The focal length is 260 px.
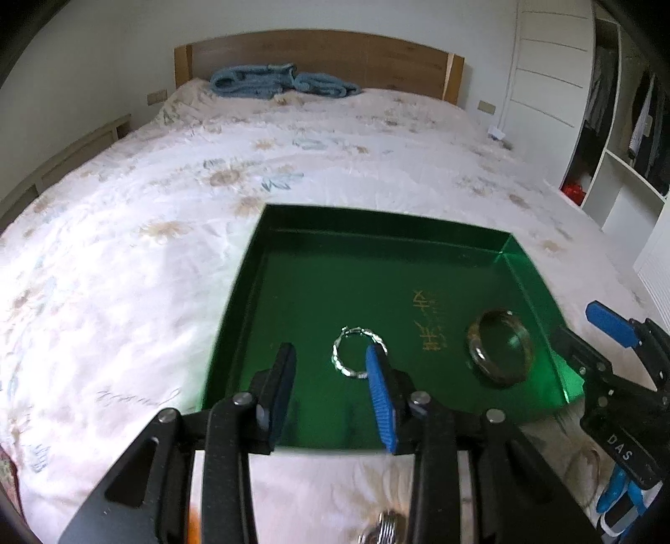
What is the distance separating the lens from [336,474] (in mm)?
119

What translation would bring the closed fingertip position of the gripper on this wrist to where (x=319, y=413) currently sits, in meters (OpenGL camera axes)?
(-0.007, -0.048, -0.016)

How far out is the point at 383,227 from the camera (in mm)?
268

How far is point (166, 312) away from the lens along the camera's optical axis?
18.5 cm

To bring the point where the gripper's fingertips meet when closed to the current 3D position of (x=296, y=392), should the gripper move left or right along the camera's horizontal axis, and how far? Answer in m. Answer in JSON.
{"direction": "left", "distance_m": 0.023}

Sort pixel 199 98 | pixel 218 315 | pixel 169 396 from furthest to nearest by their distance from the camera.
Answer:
pixel 199 98 → pixel 218 315 → pixel 169 396

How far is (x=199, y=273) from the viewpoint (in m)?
0.22

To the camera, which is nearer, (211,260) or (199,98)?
(211,260)

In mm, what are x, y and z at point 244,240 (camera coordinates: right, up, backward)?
(-91, 43, -257)

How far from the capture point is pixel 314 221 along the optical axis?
0.861 ft

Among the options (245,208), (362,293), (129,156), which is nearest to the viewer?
(362,293)

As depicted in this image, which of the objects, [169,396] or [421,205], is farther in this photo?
[421,205]

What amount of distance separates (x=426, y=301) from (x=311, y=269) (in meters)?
0.11

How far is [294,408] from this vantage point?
14.8 cm

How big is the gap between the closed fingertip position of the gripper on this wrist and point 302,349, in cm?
5.3

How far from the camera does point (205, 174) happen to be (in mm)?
384

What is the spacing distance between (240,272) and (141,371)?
0.11m

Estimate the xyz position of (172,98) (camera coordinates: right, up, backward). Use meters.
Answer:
(-0.813, 0.936, -0.872)

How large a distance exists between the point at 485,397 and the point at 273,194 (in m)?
0.33

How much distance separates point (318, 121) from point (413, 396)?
0.86 m

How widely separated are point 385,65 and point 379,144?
1.17m

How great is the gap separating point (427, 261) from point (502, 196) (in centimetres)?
33.5

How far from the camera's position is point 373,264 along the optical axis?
0.804ft

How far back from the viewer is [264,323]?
190 mm

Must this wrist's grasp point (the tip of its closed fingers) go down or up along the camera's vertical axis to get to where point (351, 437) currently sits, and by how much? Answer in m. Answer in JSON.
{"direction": "down", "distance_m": 0.060}

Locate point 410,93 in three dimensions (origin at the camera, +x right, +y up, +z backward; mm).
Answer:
(436, 1045, -1101)

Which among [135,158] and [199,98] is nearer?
[135,158]
